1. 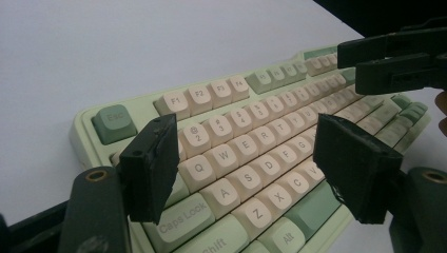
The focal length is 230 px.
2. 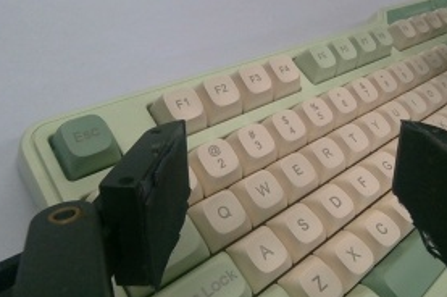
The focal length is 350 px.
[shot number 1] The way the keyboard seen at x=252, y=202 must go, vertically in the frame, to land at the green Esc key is up.
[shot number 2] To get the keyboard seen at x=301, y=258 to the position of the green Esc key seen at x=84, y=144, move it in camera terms 2.9in to the left, 1.6in up and 0.4in back.
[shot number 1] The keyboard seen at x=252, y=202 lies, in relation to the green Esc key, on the right side of it in the image.
